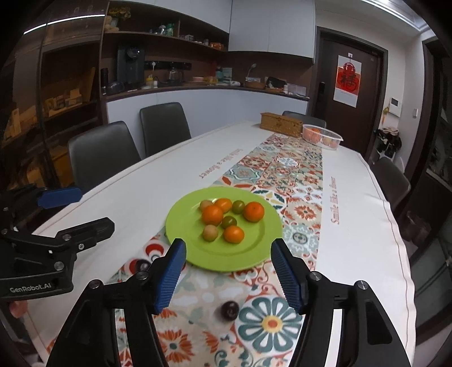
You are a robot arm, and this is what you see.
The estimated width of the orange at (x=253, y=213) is 4.1 cm.
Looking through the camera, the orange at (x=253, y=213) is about 32.9 cm away.
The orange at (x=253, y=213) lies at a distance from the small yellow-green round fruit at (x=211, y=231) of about 9.0 cm.
